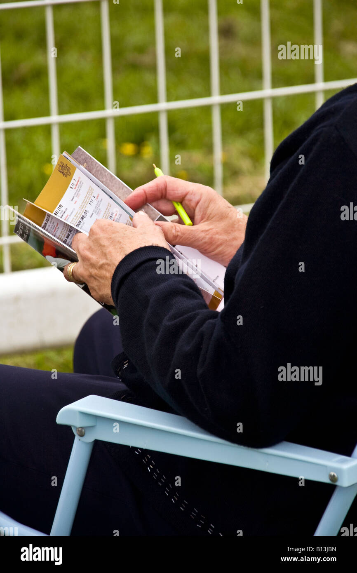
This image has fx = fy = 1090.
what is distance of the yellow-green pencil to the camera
1.31m
